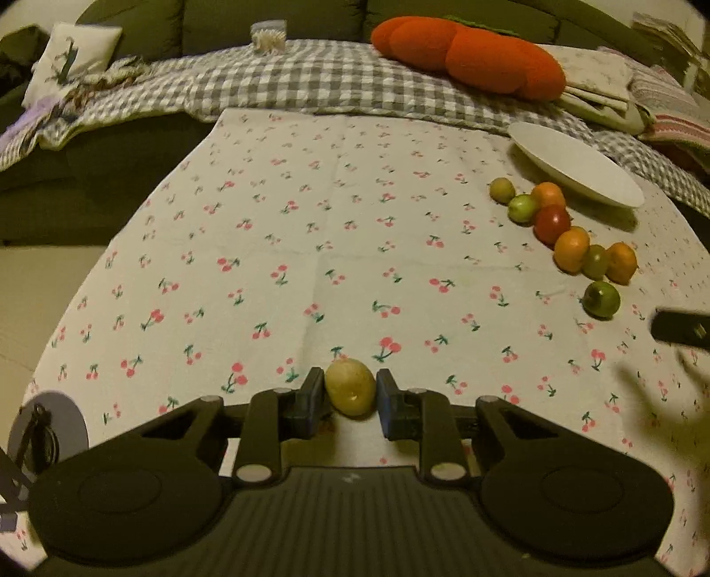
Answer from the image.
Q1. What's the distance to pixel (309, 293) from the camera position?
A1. About 21.1 centimeters

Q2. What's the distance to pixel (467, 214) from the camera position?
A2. About 27.9 centimeters

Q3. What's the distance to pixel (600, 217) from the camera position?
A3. About 30.4 centimeters

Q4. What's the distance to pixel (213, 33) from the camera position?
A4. About 68.9 centimeters

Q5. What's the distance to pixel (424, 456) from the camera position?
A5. About 6.8 centimeters

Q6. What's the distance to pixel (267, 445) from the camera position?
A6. About 7.2 centimeters

